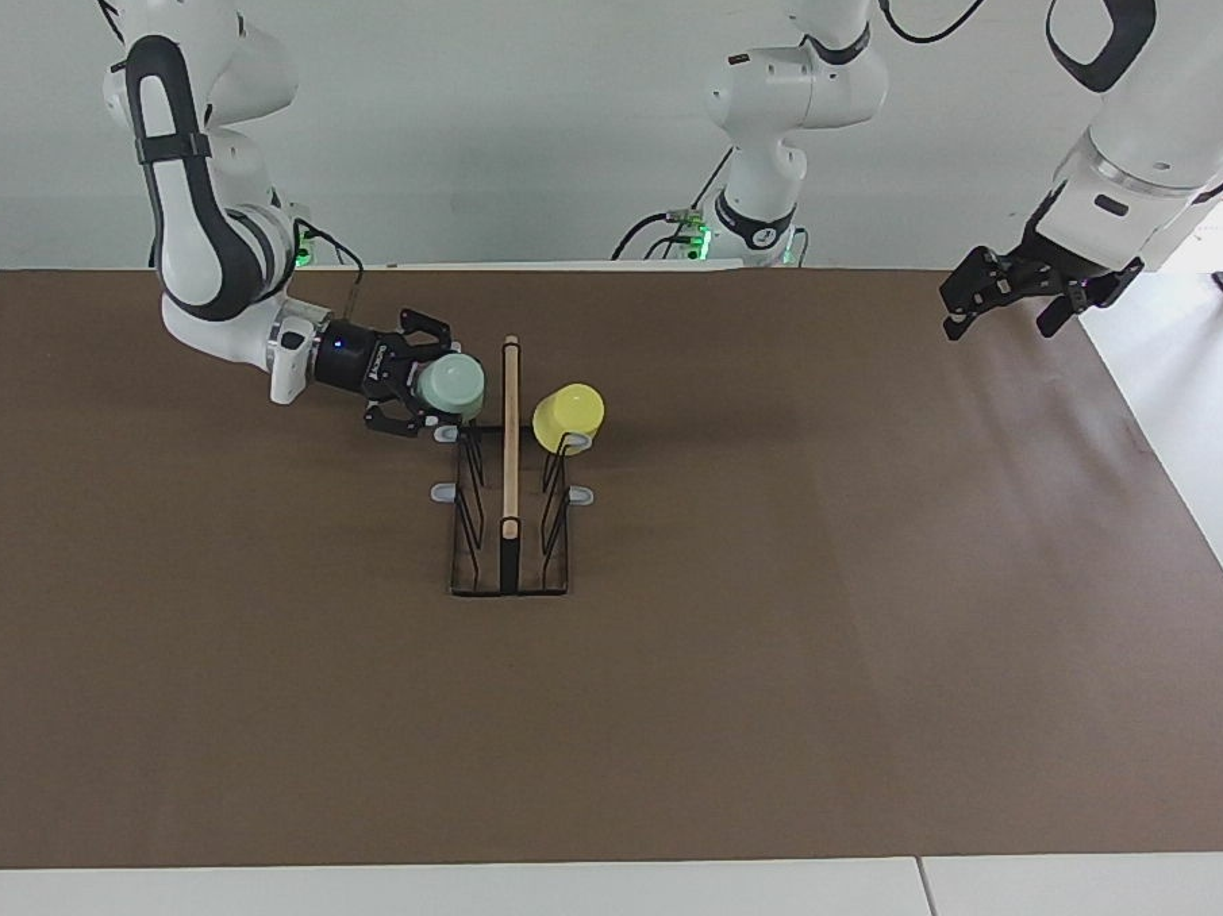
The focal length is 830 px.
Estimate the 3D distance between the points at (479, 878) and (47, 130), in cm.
168.5
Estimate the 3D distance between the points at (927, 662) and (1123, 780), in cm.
20.4
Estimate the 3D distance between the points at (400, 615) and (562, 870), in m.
0.30
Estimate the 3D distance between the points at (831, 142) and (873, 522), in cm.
116.0
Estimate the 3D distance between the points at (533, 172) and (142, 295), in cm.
96.6
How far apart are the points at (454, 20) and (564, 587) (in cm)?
115.4
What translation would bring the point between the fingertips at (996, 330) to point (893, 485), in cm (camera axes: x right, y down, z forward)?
2.1, 16.2, 25.0
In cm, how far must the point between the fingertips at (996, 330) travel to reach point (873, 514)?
30.2
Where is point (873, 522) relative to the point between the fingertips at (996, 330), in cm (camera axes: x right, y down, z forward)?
-1.6, 20.5, 22.2
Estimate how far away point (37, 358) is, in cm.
112.9
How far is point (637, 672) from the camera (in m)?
0.89
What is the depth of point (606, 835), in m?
0.80
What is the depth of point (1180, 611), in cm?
94.9
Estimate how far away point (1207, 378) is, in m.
1.16
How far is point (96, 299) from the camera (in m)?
1.19
